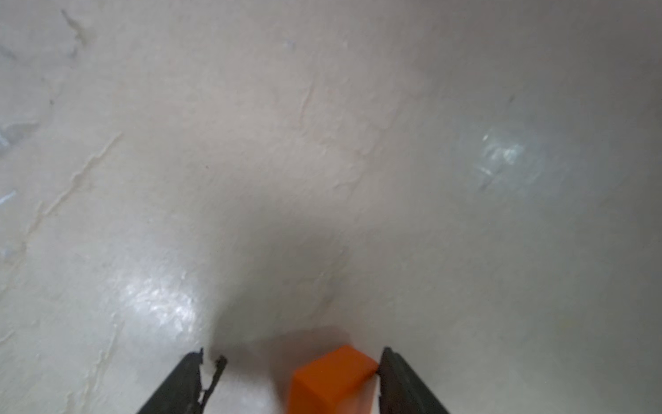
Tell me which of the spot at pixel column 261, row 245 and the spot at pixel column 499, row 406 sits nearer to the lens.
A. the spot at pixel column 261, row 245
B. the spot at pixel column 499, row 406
A.
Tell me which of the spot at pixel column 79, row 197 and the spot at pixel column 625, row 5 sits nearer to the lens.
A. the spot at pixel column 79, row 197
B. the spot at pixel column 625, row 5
A.
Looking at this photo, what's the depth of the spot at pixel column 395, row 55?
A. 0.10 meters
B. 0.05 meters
A.
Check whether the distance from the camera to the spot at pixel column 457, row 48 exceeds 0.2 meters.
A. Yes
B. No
B.
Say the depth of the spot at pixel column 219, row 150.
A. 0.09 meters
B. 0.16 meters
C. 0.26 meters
A.
